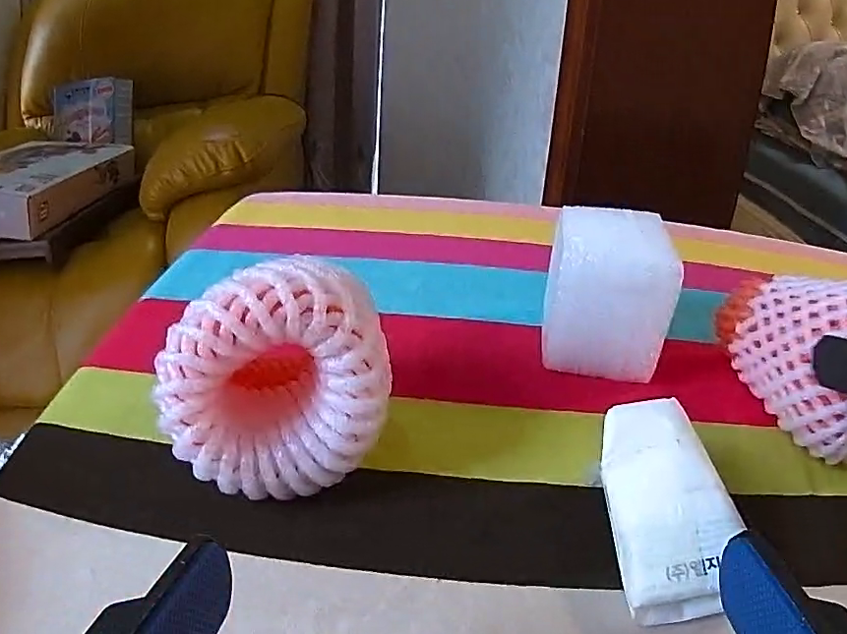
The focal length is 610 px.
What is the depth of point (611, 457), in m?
0.193
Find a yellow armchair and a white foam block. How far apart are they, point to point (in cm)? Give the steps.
Yellow armchair: pixel (206, 33), depth ≈ 115.0 cm
White foam block: pixel (616, 273), depth ≈ 23.6 cm
Offset in the image plane ≈ 101.9 cm
Depth offset = 115.0 − 23.6 = 91.4 cm
Straight-line distance = √(offset in the image plane² + depth offset²) = √(101.9² + 91.4²) = 136.9 cm
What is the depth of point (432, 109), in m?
1.445
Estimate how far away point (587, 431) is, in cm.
23.9
